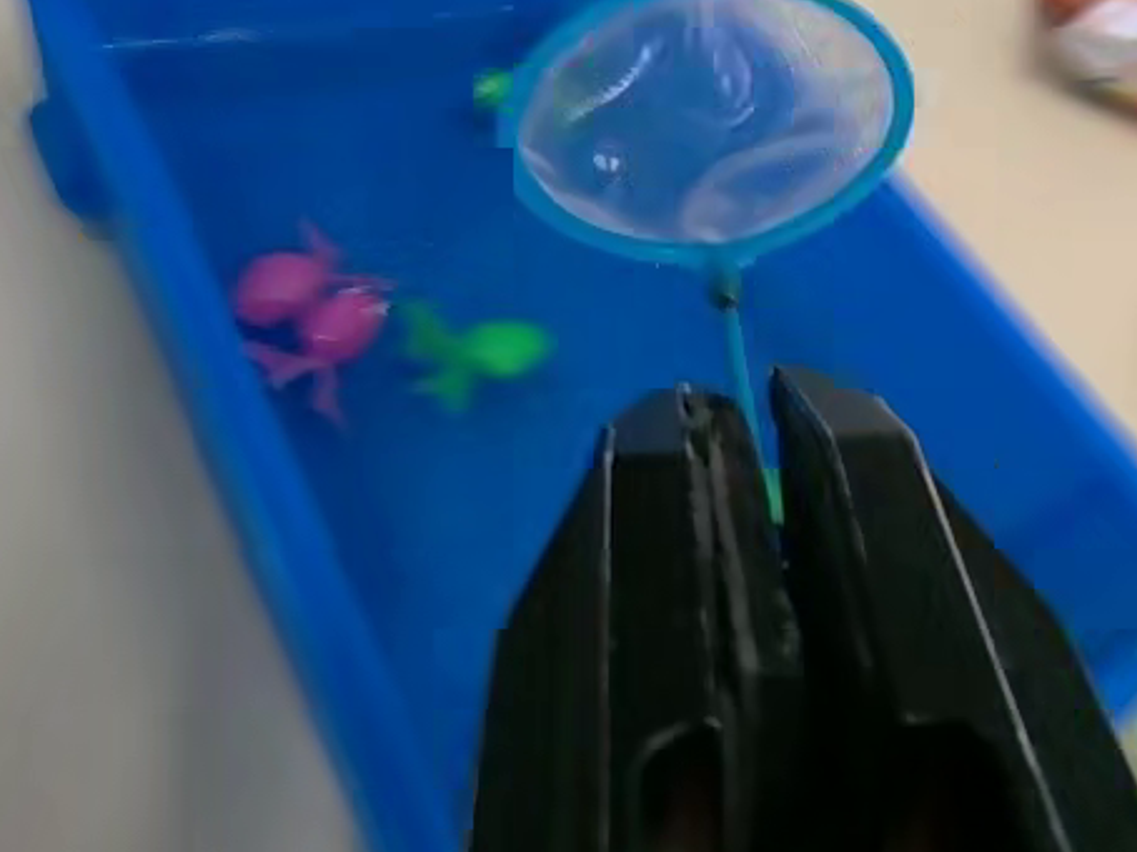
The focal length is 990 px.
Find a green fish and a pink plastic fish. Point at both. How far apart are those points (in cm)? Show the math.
Green fish: pixel (499, 349), depth ≈ 24.5 cm
Pink plastic fish: pixel (336, 329), depth ≈ 23.3 cm
Difference in the image plane ≈ 3.7 cm
Depth difference = 24.5 - 23.3 = 1.2 cm
Distance = √(difference in the image plane² + depth difference²) = √(3.7² + 1.2²) = 3.9 cm
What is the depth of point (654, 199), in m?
0.182
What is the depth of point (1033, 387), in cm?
25.5
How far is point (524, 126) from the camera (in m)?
0.190
